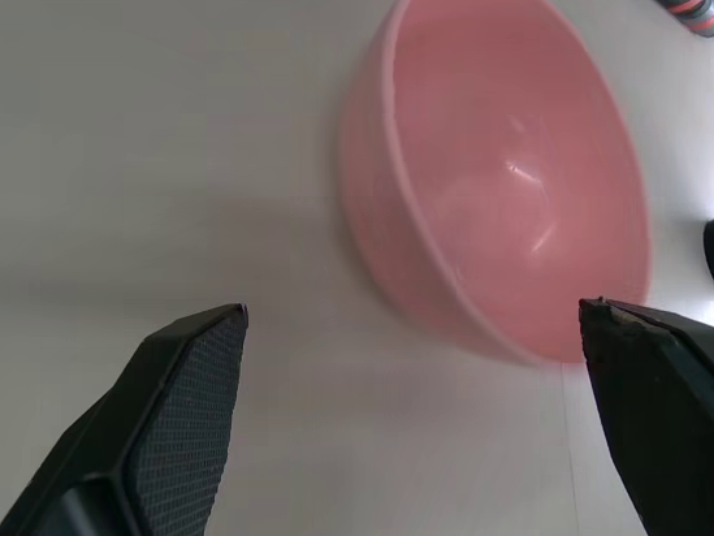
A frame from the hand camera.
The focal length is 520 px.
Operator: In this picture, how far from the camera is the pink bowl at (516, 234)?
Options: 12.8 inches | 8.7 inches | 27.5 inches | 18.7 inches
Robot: 8.7 inches
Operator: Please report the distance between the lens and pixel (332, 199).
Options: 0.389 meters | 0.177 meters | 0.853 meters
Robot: 0.177 meters
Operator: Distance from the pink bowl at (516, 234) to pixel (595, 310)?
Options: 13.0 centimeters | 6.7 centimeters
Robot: 13.0 centimeters
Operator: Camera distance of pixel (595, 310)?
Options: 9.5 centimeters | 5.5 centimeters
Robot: 9.5 centimeters
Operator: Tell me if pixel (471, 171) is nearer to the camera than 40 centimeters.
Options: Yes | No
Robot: Yes
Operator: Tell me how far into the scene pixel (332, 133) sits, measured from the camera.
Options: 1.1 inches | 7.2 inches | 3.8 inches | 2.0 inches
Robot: 7.2 inches
